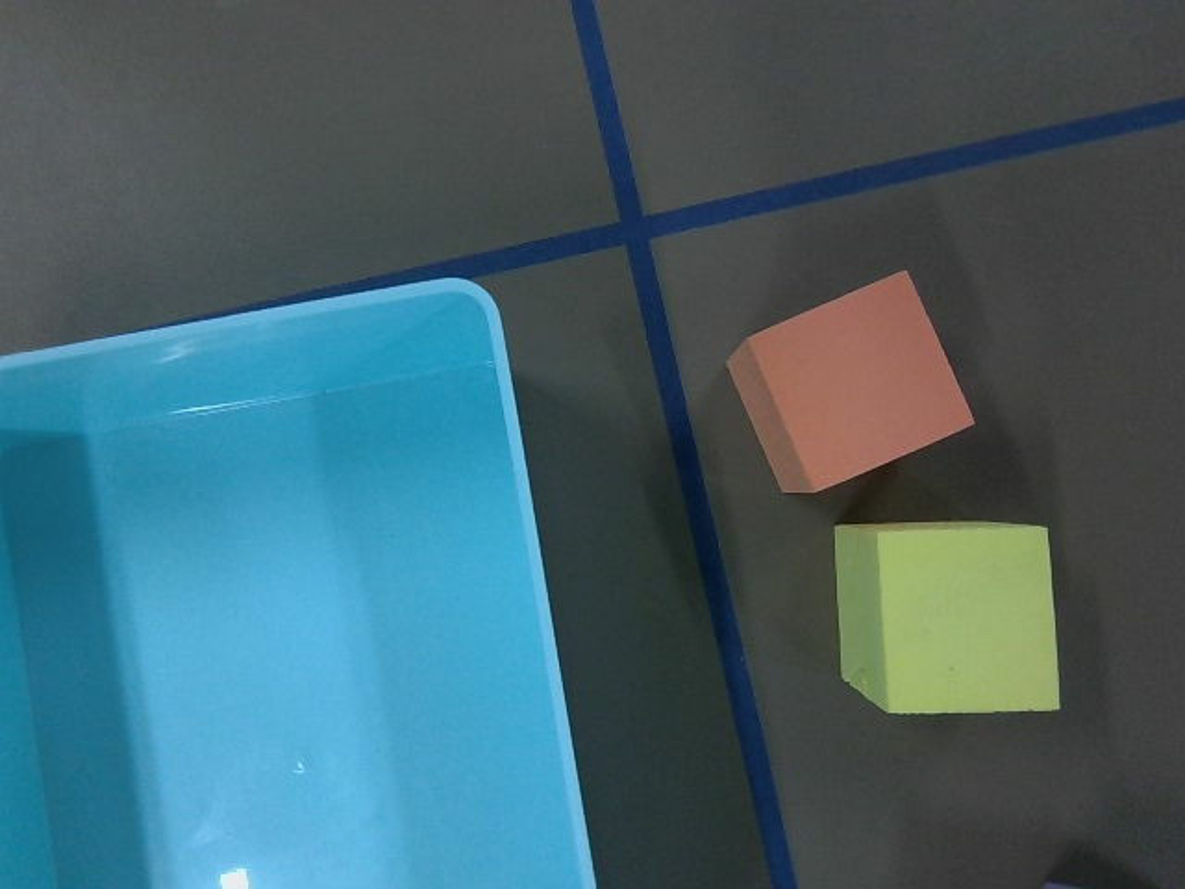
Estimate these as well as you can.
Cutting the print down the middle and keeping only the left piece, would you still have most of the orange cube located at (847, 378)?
no
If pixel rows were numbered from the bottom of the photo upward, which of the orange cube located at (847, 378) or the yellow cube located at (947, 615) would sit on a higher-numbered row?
the orange cube
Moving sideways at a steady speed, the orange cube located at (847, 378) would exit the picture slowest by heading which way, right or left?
left
